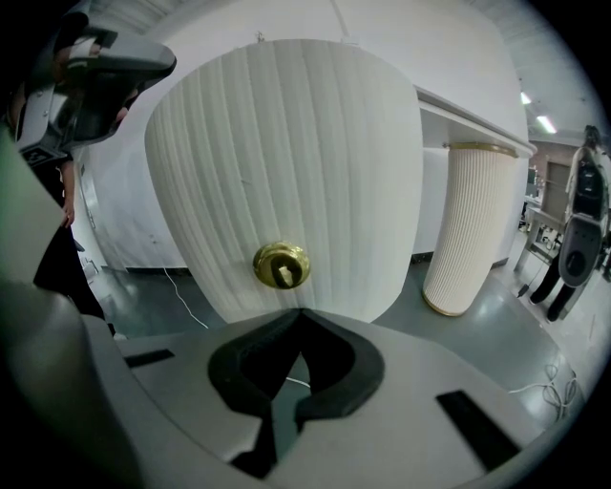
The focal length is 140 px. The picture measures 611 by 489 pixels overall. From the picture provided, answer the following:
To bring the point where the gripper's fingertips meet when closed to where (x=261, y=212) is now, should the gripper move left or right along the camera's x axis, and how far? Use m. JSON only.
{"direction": "left", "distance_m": 0.019}

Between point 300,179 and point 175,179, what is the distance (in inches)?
3.40

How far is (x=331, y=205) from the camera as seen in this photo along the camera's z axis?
0.276 feet

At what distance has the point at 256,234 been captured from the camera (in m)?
0.09

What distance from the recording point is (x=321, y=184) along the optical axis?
0.08 metres

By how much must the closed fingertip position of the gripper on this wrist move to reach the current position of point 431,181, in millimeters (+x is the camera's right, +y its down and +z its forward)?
(731, -395, 529)

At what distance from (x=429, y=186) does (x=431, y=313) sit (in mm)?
687

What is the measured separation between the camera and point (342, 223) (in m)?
0.09

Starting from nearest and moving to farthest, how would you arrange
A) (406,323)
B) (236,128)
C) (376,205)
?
(236,128) < (376,205) < (406,323)

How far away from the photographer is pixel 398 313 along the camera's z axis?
588 millimetres

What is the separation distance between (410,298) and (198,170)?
91.1cm

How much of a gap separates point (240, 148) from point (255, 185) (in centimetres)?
2.3

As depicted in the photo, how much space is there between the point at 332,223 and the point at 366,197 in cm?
2.6

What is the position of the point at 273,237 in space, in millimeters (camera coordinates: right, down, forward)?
(-20, -3, 91)

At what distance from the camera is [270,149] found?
0.07 m

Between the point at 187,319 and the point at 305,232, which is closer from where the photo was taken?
the point at 305,232

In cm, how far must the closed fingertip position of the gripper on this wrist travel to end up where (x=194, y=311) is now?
96.2

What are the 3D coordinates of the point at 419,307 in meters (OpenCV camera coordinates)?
(0.581, 0.331, 0.579)

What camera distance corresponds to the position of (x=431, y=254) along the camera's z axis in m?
0.80

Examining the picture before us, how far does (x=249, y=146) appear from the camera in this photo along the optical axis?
6.8 cm

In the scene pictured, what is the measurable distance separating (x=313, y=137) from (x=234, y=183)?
5.2 cm

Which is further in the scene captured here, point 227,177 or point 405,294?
point 405,294

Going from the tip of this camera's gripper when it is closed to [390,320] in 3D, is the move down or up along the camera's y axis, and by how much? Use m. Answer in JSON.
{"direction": "down", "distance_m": 0.319}

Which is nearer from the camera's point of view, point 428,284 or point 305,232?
point 305,232

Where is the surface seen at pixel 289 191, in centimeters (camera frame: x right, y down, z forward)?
(-0.8, -2.9, 8.0)

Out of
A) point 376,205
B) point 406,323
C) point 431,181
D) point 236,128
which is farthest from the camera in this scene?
point 431,181

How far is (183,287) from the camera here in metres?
0.88
